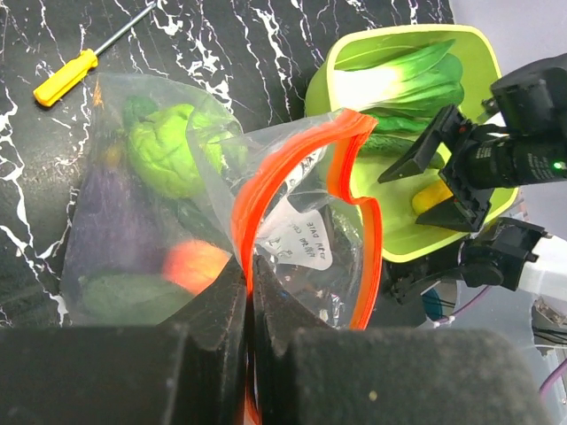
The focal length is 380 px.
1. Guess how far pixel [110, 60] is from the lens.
approx. 369 mm
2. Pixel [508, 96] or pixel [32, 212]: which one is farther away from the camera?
pixel [508, 96]
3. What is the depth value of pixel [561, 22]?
approx. 635 mm
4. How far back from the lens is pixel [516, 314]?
approx. 753 mm
